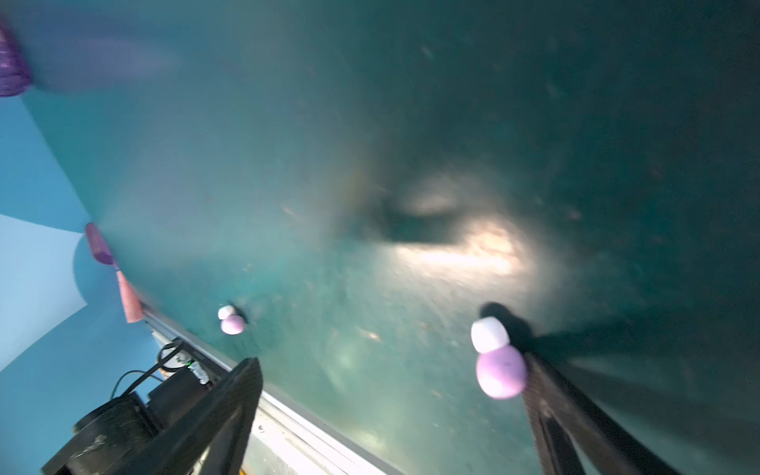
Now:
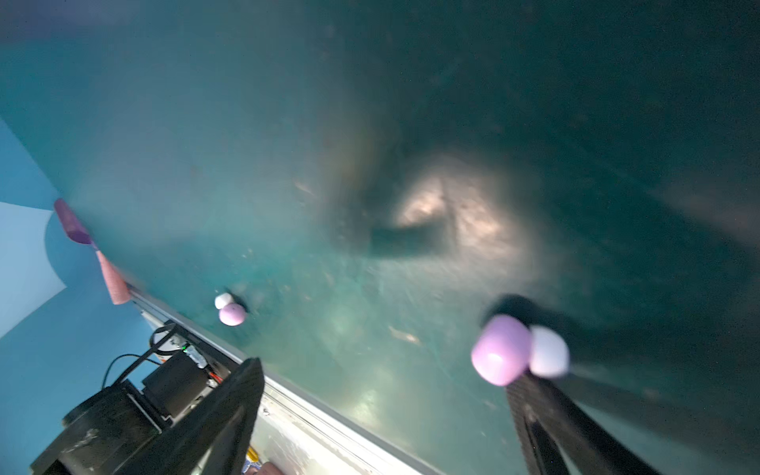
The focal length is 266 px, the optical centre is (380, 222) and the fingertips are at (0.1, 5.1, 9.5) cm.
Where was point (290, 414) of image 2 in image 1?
[282, 429]
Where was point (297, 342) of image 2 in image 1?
[288, 350]
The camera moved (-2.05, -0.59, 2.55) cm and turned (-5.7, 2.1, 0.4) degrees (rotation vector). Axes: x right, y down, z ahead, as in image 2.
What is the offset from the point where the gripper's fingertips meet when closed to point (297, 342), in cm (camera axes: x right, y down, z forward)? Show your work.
In image 1: (288, 350)
Lens distortion: small, but non-square pixels can throw off triangulation
Depth ≈ 19.0 cm
Right of the camera ≈ -5.9 cm
Down from the camera ≈ 8.1 cm
From the fingertips = (right, down, depth) - fingertips = (-5.9, 8.1, 19.0) - (0.1, 5.1, 9.5) = (-6.0, 3.0, 9.5) cm
Would the fingertips close on that exact spot? no
